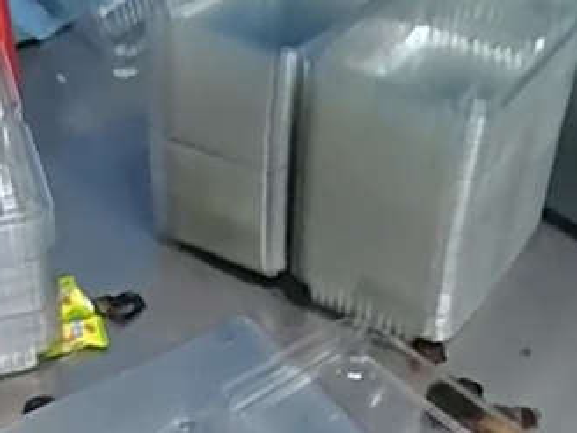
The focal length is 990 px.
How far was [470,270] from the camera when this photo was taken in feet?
2.339

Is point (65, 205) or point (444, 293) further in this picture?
point (65, 205)

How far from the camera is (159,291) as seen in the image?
2.556ft

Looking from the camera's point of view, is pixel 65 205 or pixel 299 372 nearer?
pixel 299 372

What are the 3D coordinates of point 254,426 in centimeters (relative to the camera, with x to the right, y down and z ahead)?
(-1.9, 11.4, 54.0)

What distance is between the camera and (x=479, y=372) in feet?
2.478

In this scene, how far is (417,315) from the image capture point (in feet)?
2.397

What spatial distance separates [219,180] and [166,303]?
0.381 feet

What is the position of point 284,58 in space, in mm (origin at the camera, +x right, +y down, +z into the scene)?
(-4, -105, 676)

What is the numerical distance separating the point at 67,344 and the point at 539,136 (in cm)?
36.7

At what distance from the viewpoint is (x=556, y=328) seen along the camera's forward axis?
843 mm

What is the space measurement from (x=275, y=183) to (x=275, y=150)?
2.7cm

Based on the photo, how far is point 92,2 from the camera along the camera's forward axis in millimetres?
1129

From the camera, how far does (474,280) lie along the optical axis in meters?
0.723

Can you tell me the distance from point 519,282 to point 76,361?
361 mm

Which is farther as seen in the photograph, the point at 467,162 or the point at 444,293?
the point at 444,293

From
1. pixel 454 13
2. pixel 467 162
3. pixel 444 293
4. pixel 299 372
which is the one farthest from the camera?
pixel 454 13

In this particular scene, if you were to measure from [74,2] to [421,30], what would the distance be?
1.673ft

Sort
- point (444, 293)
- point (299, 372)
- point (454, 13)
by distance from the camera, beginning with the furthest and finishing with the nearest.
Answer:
point (454, 13) → point (444, 293) → point (299, 372)

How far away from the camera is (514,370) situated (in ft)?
2.533

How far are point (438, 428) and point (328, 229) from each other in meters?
0.163

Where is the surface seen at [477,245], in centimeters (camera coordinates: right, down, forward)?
(12.7, 2.0, 70.1)

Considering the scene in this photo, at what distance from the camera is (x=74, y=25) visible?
1.113 m
